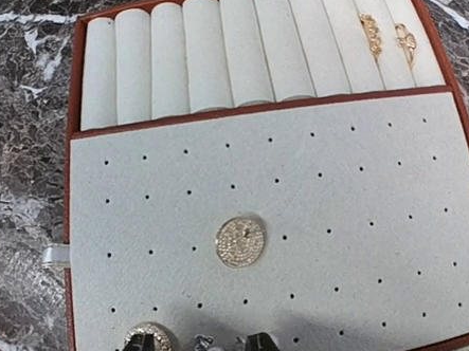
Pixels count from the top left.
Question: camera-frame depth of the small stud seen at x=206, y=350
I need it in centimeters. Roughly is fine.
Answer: The small stud seen at x=206, y=350 sits about 10 cm away.

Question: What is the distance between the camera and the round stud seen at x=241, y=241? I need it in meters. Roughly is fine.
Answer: It's about 0.11 m away.

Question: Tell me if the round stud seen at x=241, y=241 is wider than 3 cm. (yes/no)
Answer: No

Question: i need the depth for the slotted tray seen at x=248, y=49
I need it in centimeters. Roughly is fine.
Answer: About 13 cm from the camera.

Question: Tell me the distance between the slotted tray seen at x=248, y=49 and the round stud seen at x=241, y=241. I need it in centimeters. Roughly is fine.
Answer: Around 7 cm, point to point.

